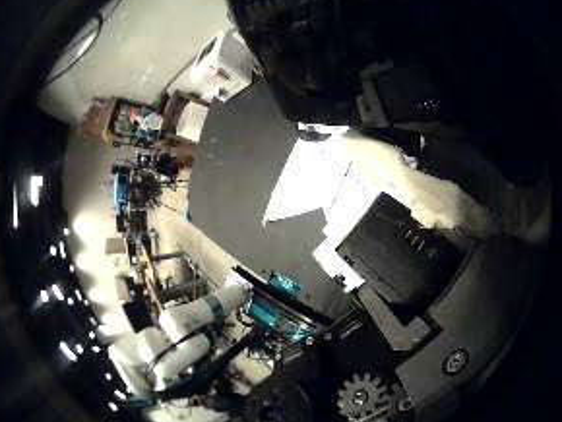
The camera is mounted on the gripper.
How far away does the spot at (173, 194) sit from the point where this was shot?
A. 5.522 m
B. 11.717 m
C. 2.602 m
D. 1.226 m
C. 2.602 m
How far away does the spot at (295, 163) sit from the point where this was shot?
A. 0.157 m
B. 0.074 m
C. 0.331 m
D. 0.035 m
C. 0.331 m
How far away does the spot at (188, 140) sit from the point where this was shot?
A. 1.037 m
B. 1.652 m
A. 1.037 m
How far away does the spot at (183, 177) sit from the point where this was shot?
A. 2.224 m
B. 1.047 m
A. 2.224 m
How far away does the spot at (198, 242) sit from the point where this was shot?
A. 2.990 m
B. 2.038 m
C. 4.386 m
B. 2.038 m
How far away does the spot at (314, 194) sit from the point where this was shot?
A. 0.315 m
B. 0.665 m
A. 0.315 m
